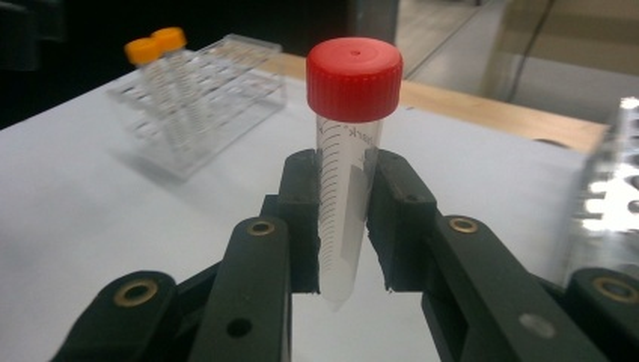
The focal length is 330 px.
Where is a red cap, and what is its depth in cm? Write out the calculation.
Location: (353, 64)
Edge pixels: (308, 79), (400, 79)
Size in the image = 400 - 308 = 92 px
Real size ≈ 1.8 cm
Depth = focal length · real size / size in the image = 330 · 1.8 / 92 = 6.5 cm
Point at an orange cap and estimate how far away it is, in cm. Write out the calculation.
Location: (140, 49)
Edge pixels: (126, 55), (158, 47)
Size in the image = √((158 - 126)² + (55 - 47)²) = 33 px
Real size ≈ 2.4 cm
Depth = focal length · real size / size in the image = 330 · 2.4 / 33 = 24.0 cm
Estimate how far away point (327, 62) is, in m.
0.063
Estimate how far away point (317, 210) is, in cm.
7.8
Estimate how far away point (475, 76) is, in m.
1.871
